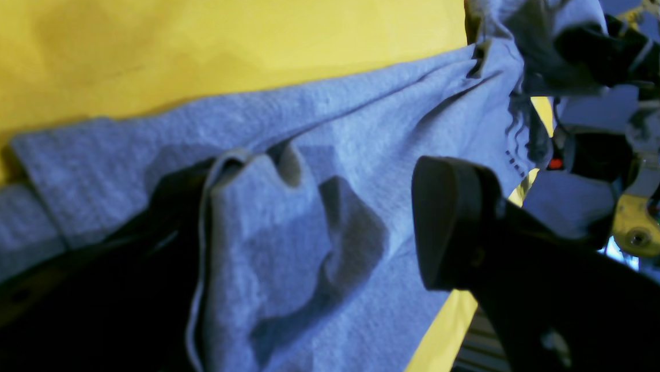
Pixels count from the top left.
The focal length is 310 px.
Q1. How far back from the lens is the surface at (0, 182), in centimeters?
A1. 7.9

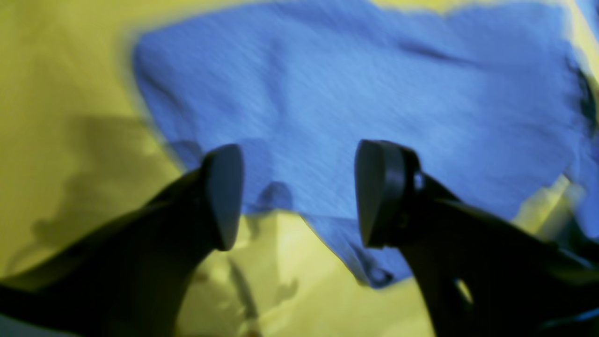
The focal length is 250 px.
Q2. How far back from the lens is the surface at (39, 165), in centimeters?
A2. 18.1

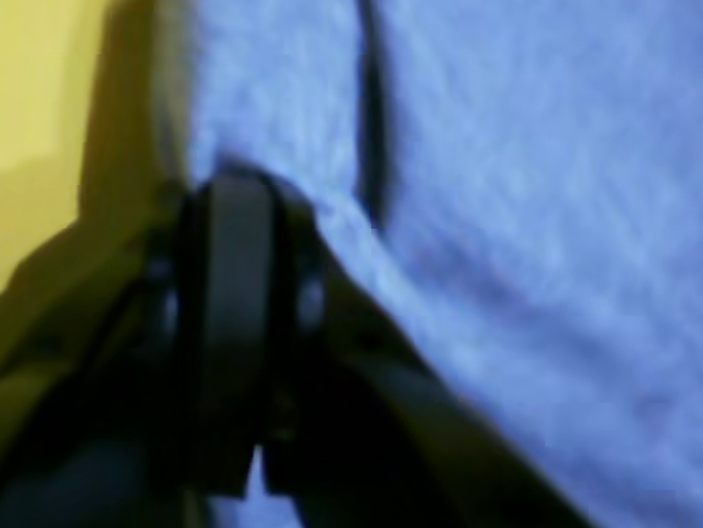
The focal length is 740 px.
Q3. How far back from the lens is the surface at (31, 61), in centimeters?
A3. 11.5

